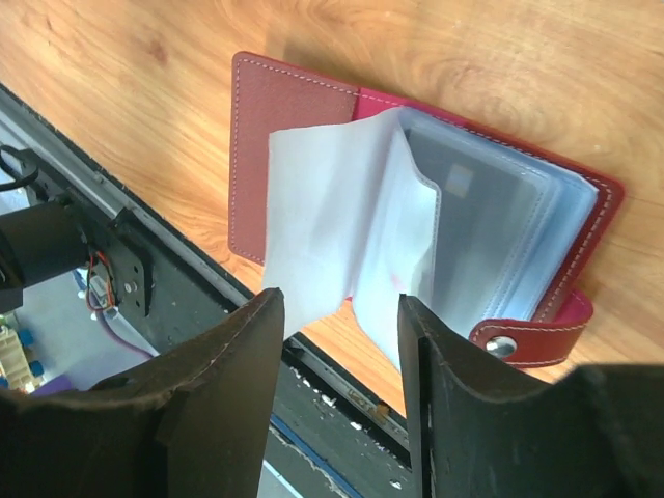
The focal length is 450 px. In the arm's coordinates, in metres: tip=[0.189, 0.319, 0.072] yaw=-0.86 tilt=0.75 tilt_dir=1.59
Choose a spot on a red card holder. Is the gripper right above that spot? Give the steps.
Red card holder: at (285, 98)
Spot straight below the gripper: (423, 241)
Offset right in the image ≈ -0.056 m
Offset up in the image ≈ 0.057 m
Image right, in the arm's axes = (cos(yaw), sin(yaw)) = (cos(-0.86), sin(-0.86)) = (0.652, -0.758)
Image up, in the arm's axes = (-sin(yaw), cos(yaw)) = (0.758, 0.652)
Move = offset right × image right + offset up × image up = -0.056 × (0.652, -0.758) + 0.057 × (0.758, 0.652) = (0.007, 0.080) m
Goal = tip + move = (0.189, 0.319) + (0.007, 0.080) = (0.196, 0.399) m
Length of the move = √(0.007² + 0.080²) = 0.080 m
Lined up (within 0.02 m)? 0.080 ≥ 0.02, so no
